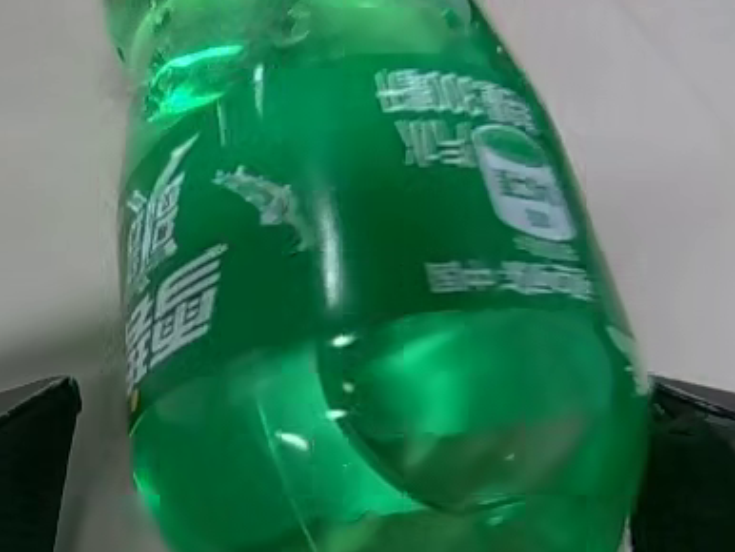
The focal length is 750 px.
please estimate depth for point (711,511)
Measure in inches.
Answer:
Approximately 3.1 inches.
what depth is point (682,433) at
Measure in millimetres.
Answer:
That's 85 millimetres.
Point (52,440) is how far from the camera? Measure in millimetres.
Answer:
Close to 84 millimetres.
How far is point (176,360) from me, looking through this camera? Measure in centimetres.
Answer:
Maybe 6.9 centimetres.
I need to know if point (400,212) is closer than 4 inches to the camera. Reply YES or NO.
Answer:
YES
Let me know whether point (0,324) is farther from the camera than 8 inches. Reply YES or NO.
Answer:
NO
